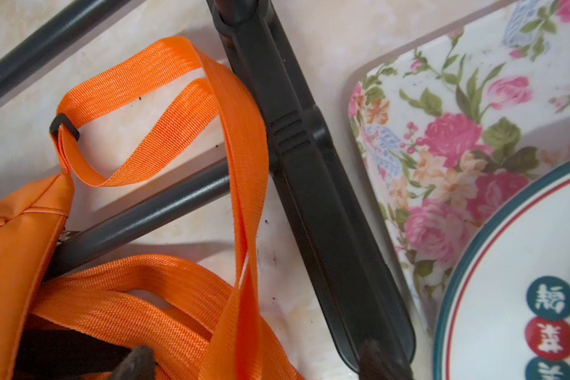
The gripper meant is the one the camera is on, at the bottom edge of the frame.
Forward gap along the tool axis between gripper tips and the plate at (553, 265)?
The approach-axis offset between the TCP and the plate at (553, 265) is 1.6 inches.
I need to point straight at the plate at (553, 265). How much left/right, how much up/down?
In the wrist camera view, aligning the jaws with the plate at (553, 265) takes a move of 5.2 inches to the right and 0.3 inches up.
Give the end-effector-frame move to the floral tray at (447, 137), all three parts.
Getting the fingertips onto the floral tray at (447, 137) requires moving 4.0 inches to the right, 2.0 inches up and 3.6 inches forward.
